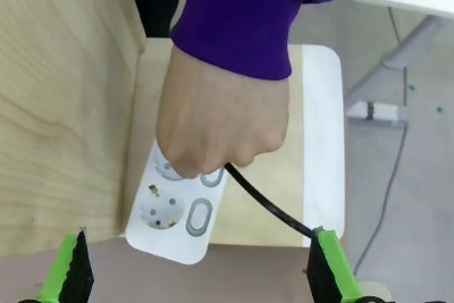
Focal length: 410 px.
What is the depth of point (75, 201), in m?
0.248
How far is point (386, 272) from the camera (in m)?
1.203
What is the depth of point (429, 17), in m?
0.679
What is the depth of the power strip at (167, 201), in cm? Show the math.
Physical span ≈ 6.7 cm
Opposite edges: (137, 192), (215, 217)
Span in the image = sqrt((215 - 137)^2 + (217 - 192)^2) = 82 px
Depth = focal length * physical span / span in the image = 410 * 6.7 / 82 = 33.5 cm
